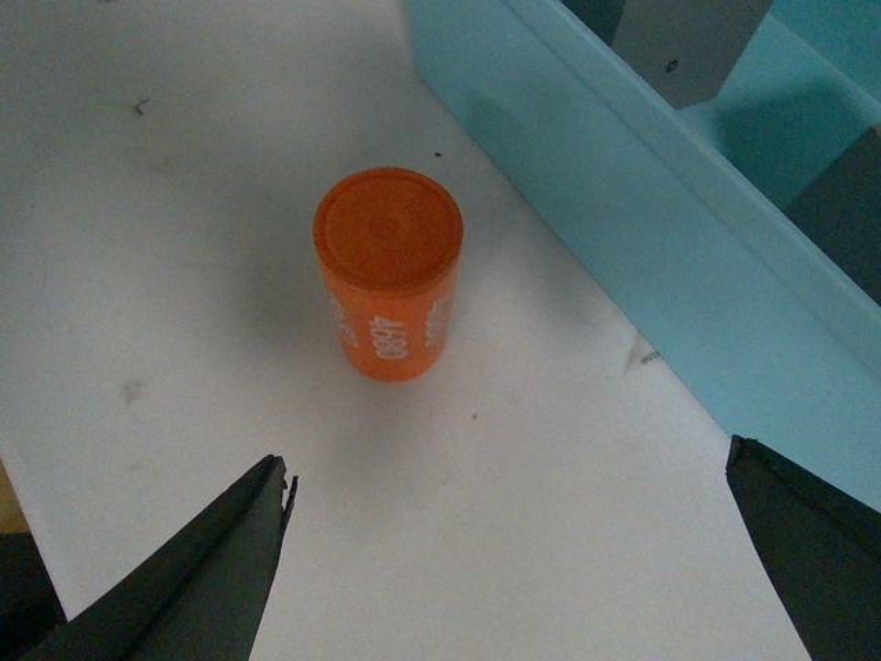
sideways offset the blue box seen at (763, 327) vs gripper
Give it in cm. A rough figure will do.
Right: 9 cm
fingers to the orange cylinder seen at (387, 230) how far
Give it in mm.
Approx. 90 mm
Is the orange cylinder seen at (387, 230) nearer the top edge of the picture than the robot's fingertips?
Yes
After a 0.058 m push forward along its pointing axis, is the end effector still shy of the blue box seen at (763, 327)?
Yes
